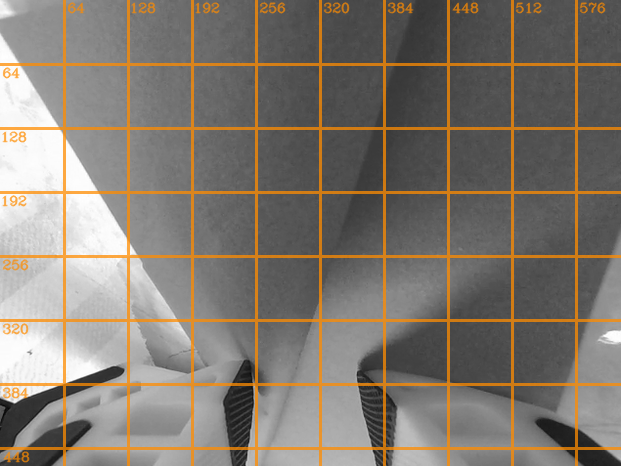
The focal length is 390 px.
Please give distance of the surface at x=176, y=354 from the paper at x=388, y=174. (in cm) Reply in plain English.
The segment joining the surface at x=176, y=354 and the paper at x=388, y=174 has a length of 11.3 centimeters.
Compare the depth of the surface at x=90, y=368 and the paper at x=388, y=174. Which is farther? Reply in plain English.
Of the surface at x=90, y=368 and the paper at x=388, y=174, the one with the larger depth is the surface at x=90, y=368.
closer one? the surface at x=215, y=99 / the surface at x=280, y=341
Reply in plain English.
Measured from the camera, the closer of the surface at x=215, y=99 and the surface at x=280, y=341 is the surface at x=215, y=99.
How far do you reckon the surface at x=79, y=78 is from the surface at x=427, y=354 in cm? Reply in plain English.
Going straight from the surface at x=79, y=78 to the surface at x=427, y=354 covers 8.1 centimeters.
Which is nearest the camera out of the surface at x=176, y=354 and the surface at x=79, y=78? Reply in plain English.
Weighing the surface at x=176, y=354 against the surface at x=79, y=78 for camera distance, the nearer is the surface at x=79, y=78.
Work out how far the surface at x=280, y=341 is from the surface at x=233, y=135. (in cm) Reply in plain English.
The surface at x=233, y=135 lies at a distance from the surface at x=280, y=341 of about 5.2 centimeters.
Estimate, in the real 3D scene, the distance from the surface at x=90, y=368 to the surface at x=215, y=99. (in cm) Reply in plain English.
The Euclidean distance from the surface at x=90, y=368 to the surface at x=215, y=99 measures 20.7 centimeters.
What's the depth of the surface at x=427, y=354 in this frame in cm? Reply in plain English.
The z-distance from the camera to the surface at x=427, y=354 is 7.2 centimeters.
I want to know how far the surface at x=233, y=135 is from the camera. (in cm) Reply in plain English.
The surface at x=233, y=135 lies at roughly 6.0 centimeters from the camera.
